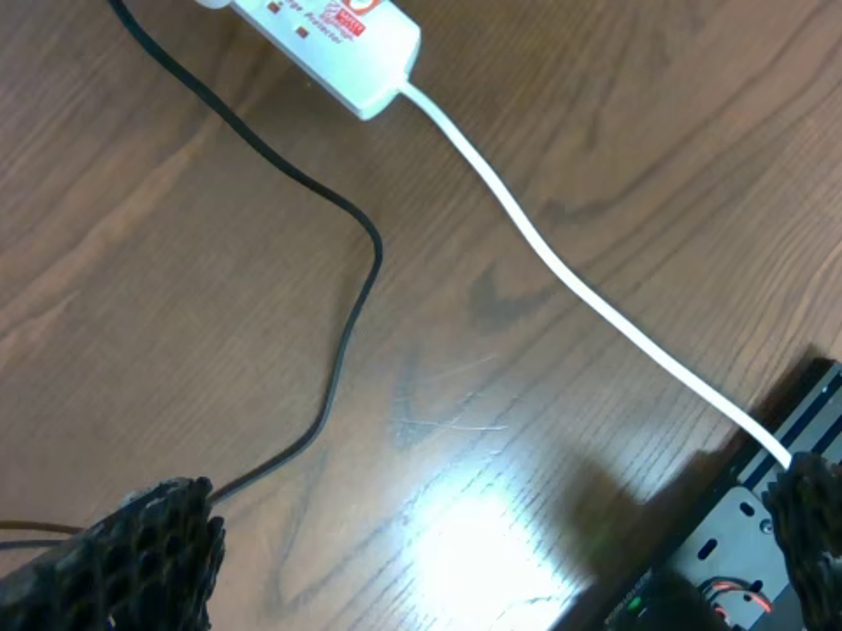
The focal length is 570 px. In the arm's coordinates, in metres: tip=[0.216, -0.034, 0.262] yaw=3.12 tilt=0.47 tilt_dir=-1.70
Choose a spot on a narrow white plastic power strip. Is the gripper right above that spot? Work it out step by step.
Narrow white plastic power strip: at (413, 93)
Going straight down, the gripper lands at: (454, 384)
Error right in the image: about -0.027 m
Error up in the image: about 0.181 m
Image right, in the arm's axes = (cos(yaw), sin(yaw)) = (cos(3.12), sin(3.12)) = (-1.000, 0.022)
Image up, in the arm's axes = (-sin(yaw), cos(yaw)) = (-0.022, -1.000)
Move = error right * image right + error up * image up = -0.027 * (-1.000, 0.022) + 0.181 * (-0.022, -1.000) = (0.023, -0.182) m
New position = tip + move = (0.216, -0.034) + (0.023, -0.182) = (0.239, -0.216) m
Distance to move = sqrt(0.023^2 + (-0.182)^2) = 0.183 m
Lined up (within 0.02 m)? 0.183 >= 0.02, so no
